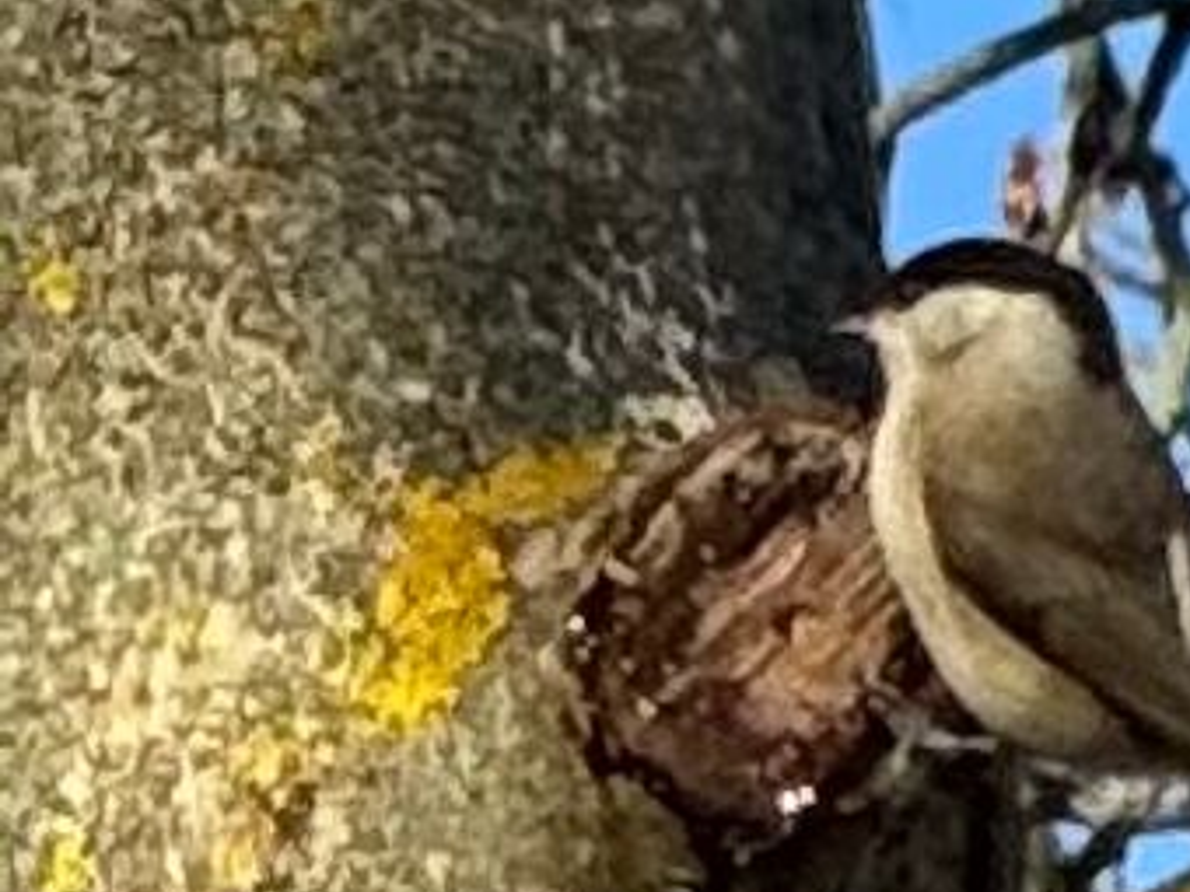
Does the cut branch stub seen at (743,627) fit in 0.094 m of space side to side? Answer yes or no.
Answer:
yes
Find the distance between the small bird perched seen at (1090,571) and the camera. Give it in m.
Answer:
About 1.002 m.
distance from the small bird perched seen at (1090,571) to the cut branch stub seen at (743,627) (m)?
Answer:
About 0.217 m, straight-line.
